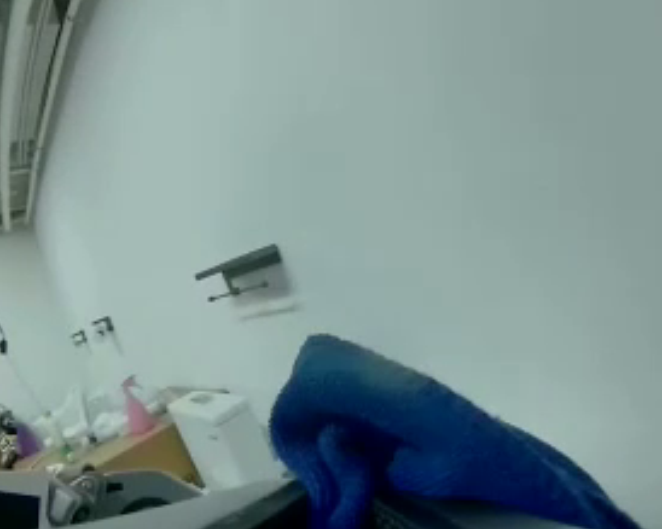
1. Out of the spot at x=233, y=315 and the spot at x=146, y=303, which is closer in? Answer in a sentence.
The spot at x=233, y=315 is closer.
2. Out of the spot at x=59, y=13 and the spot at x=351, y=121, which is closer in? Answer in a sentence.
The spot at x=351, y=121 is closer.
3. Out of the spot at x=32, y=498 and the spot at x=643, y=496, which is closer in? Answer in a sentence.
The spot at x=32, y=498 is closer.
4. Let me know the depth of the spot at x=102, y=44. A rough figure will do. Answer in a sentence.
It's roughly 144cm from the lens.
5. How far do you reckon the spot at x=146, y=303 is from the spot at x=102, y=44? A rough figure will do. Tell me briefly.
Best guess: 124cm.
